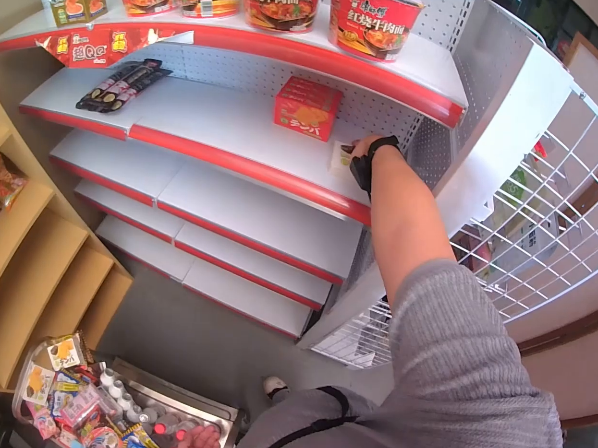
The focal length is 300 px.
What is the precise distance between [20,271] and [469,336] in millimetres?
1261

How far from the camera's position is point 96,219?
55.00 inches

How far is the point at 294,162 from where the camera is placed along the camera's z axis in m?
0.661

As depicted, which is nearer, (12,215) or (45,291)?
(12,215)

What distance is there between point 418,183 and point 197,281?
53.84 inches

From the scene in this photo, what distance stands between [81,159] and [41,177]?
26.6cm

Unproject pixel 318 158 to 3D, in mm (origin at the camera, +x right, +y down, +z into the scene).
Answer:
(48, -151, 679)

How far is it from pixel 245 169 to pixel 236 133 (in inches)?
4.36

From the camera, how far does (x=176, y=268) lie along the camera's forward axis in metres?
1.477

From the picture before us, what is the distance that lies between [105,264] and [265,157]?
3.470 feet

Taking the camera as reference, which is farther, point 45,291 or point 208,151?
point 45,291

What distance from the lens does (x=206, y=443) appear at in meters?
0.467

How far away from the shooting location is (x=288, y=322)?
1.484m

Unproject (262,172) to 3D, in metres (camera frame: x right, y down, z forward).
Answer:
(-0.080, -0.116, 0.661)

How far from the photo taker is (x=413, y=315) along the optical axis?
0.254 metres

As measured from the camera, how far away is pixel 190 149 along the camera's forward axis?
66.3 cm

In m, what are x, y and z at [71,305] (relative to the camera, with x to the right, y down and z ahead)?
(-1.031, 0.367, 1.025)

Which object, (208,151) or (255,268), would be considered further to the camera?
(255,268)

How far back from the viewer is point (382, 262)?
0.343m

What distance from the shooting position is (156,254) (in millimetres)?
1459

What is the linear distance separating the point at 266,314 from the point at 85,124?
1215 mm
